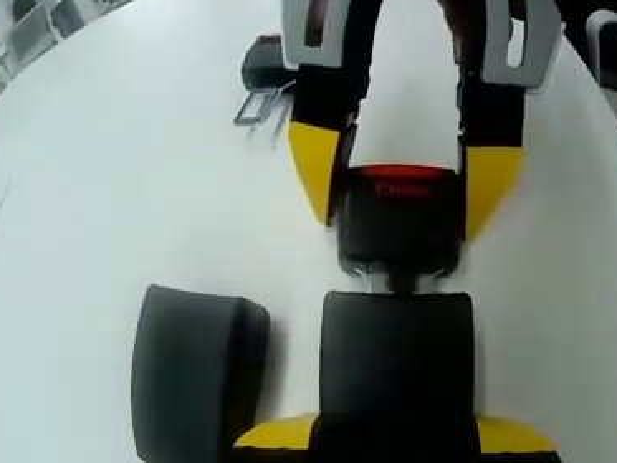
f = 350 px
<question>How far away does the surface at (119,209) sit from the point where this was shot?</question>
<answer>That's 19.7 centimetres.</answer>
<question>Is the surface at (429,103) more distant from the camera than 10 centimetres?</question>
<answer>Yes</answer>
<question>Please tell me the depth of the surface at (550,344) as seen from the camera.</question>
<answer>The surface at (550,344) sits about 11.1 centimetres away.</answer>
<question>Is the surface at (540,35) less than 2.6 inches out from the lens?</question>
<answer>No</answer>
